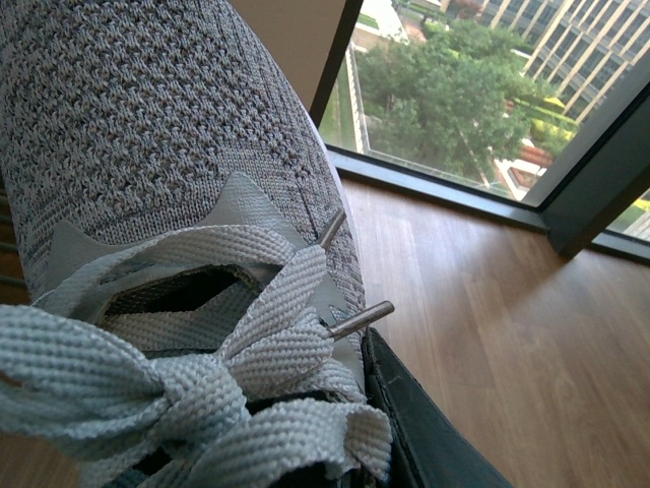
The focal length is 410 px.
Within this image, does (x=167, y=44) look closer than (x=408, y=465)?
No

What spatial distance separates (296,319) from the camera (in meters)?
0.074

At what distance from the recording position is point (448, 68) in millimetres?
905

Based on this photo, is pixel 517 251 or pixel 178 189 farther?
pixel 517 251

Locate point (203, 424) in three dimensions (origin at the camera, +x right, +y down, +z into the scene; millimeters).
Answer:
(-19, 27, 61)

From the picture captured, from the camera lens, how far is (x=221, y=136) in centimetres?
9.6

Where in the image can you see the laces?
(254, 304)

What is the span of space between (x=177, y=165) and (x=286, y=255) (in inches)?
1.36

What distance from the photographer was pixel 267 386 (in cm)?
6.6

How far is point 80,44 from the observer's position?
0.100 meters

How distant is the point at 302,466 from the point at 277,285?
2.9 centimetres

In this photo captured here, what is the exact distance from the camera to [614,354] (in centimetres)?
95.8

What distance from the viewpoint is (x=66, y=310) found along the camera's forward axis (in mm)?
72

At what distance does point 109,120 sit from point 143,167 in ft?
0.051

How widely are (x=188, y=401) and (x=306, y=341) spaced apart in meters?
0.021

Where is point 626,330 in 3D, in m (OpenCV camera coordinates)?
(0.778, 0.212, 1.035)

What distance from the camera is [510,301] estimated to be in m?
0.946

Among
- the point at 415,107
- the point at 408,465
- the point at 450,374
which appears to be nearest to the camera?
the point at 408,465
